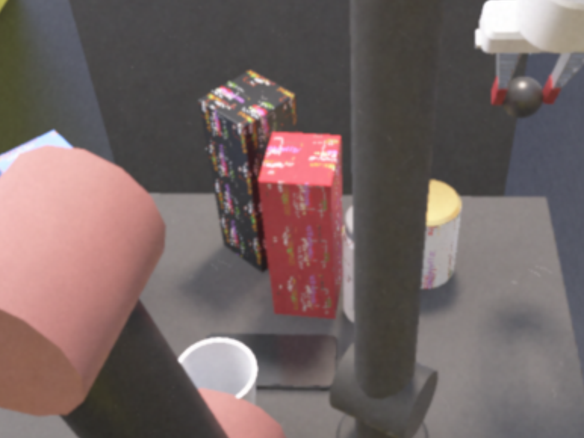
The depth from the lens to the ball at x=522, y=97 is 30.3 in.
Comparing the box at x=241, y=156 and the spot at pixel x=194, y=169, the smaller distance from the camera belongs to the box at x=241, y=156.
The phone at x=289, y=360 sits 33.9 in from the camera.
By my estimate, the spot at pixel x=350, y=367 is 27.1 in from the camera.
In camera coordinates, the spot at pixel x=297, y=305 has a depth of 35.5 in.
